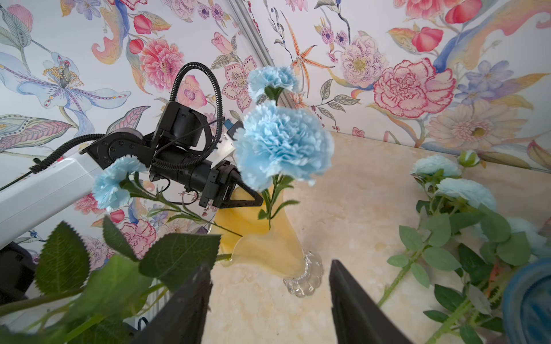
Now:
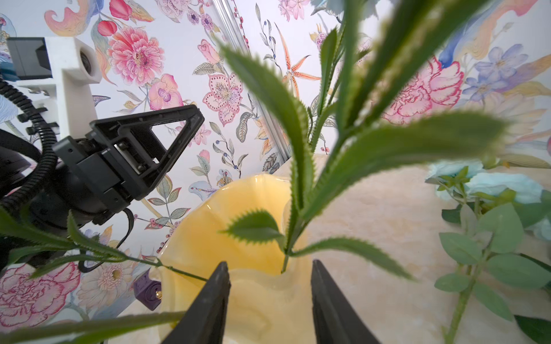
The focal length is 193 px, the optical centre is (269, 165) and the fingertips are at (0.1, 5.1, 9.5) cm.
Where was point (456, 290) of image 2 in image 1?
[400, 266]
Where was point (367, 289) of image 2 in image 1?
[344, 257]
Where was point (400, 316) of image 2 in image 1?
[361, 277]
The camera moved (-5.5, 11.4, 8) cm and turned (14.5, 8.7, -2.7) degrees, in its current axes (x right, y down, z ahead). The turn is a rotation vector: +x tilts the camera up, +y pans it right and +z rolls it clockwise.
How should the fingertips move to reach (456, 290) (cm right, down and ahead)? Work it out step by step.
In image 1: (400, 266)
Lens distortion: small
Corrected for the turn = (400, 266) rotated by (-14.5, -8.7, 2.7) degrees = (374, 332)
Parallax in x = 374 - 456 = -82 px
Pixels from centre = 374 - 269 = 105 px
Depth = (focal length × move right - pixels from centre × move ahead) / parallax = (193 × (-5.5) - 105 × 8) / (-82) = (-1061.5 - 840) / (-82) = -1901.5 / (-82) = 23.2 cm
Right of the camera ≈ 22.6 cm
Down from the camera ≈ 14.2 cm
Offset = (right, down, depth) - fingertips = (22.6, 14.2, 23.2) - (0.1, 5.1, 9.5) = (22.5, 9.1, 13.7) cm
If I closed now, would that point be between the fingertips? no
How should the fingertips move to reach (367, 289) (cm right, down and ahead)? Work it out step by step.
In image 1: (344, 257)
Lens distortion: small
Corrected for the turn = (344, 257) rotated by (-14.5, -8.7, 2.7) degrees = (316, 323)
Parallax in x = 316 - 367 = -51 px
Pixels from centre = 316 - 269 = 47 px
Depth = (focal length × move right - pixels from centre × move ahead) / parallax = (193 × (-5.5) - 47 × 8) / (-51) = (-1061.5 - 376) / (-51) = -1437.5 / (-51) = 28.2 cm
Right of the camera ≈ 14.4 cm
Down from the camera ≈ 17.0 cm
Offset = (right, down, depth) - fingertips = (14.4, 17.0, 28.2) - (0.1, 5.1, 9.5) = (14.3, 11.9, 18.7) cm
If I closed now, would that point be between the fingertips? no
